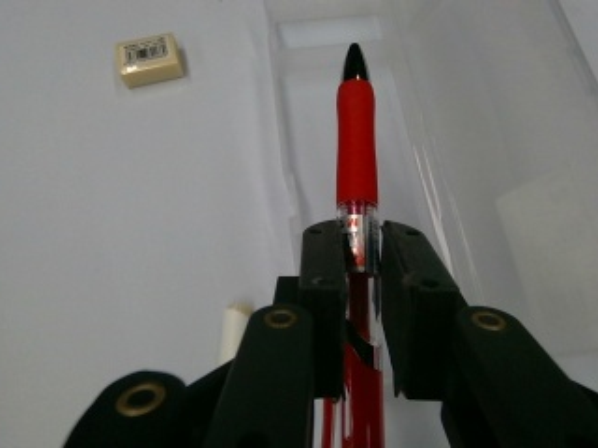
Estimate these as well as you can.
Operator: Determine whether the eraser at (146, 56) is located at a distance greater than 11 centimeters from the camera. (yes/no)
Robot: yes
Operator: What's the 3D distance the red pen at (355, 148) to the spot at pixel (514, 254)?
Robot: 9.1 centimeters
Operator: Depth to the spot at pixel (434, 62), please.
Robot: 23.3 centimeters
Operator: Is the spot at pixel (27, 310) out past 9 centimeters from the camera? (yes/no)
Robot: yes
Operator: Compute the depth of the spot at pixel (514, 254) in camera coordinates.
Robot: 15.1 centimeters
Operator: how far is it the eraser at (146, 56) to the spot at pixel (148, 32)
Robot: 3.4 centimeters
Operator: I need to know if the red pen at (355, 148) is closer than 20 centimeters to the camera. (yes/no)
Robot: yes
